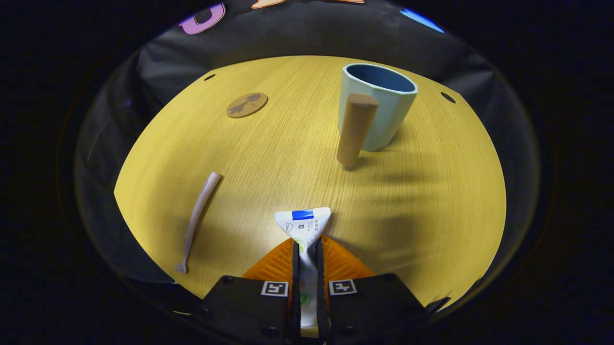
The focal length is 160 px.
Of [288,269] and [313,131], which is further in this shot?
[313,131]

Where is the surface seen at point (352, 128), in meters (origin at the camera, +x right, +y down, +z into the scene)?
(0.034, -0.041, 0.108)

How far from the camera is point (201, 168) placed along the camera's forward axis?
0.639ft

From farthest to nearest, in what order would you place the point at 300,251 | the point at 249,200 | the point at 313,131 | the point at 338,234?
the point at 313,131 > the point at 249,200 > the point at 338,234 > the point at 300,251

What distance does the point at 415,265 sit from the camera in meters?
0.116

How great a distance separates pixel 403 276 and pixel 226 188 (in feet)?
0.818

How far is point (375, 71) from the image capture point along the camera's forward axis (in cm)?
12.9

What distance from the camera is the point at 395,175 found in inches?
6.53

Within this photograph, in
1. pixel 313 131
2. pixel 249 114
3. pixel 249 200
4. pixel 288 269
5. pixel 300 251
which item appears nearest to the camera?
pixel 288 269

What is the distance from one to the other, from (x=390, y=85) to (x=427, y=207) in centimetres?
17.6

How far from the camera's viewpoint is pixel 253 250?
0.471 feet

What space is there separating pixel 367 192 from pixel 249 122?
21.1 centimetres

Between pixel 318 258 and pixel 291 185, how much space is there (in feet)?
0.316

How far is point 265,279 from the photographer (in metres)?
0.072

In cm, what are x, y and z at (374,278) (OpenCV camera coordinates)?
(3.6, 6.3, 6.0)

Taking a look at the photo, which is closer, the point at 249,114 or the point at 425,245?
the point at 425,245

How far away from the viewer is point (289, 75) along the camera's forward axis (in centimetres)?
29.3

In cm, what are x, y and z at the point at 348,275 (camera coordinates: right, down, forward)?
(2.6, 7.1, 7.6)

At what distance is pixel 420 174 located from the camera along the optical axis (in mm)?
162

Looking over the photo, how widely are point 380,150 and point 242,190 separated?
0.602ft

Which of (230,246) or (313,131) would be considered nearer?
(230,246)

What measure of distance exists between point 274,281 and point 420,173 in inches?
8.17

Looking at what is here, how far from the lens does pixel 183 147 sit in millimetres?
221
